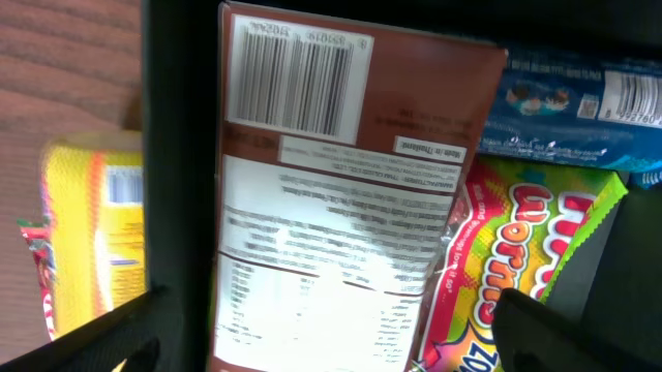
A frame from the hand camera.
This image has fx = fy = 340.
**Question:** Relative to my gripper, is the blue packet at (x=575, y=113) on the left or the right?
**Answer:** right

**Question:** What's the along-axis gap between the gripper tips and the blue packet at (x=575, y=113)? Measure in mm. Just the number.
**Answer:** 42

